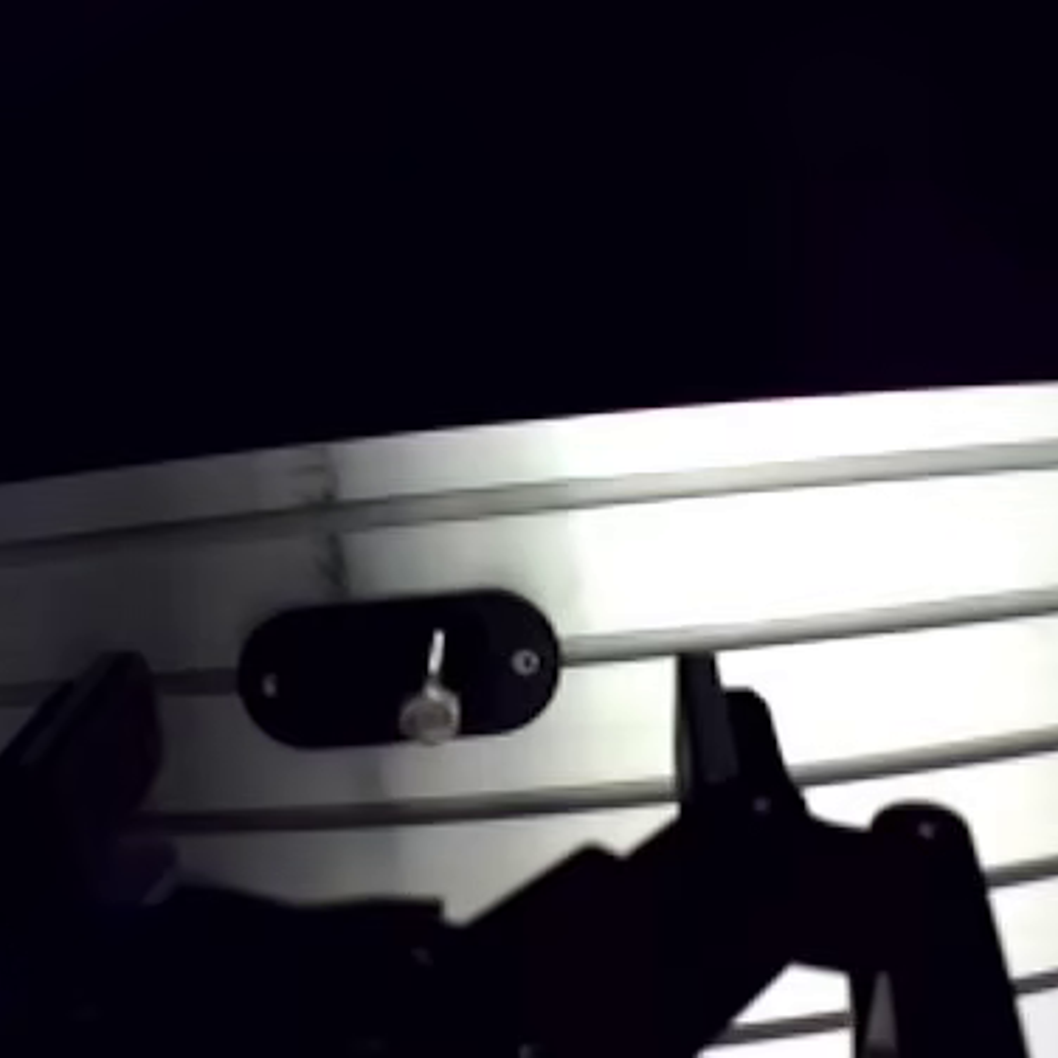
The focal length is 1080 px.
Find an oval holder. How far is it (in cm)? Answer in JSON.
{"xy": [333, 676], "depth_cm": 32.9}
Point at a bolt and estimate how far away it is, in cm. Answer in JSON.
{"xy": [431, 696], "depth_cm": 29.3}
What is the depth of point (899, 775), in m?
0.353
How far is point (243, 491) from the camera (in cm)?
33.3
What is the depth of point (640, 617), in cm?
34.1
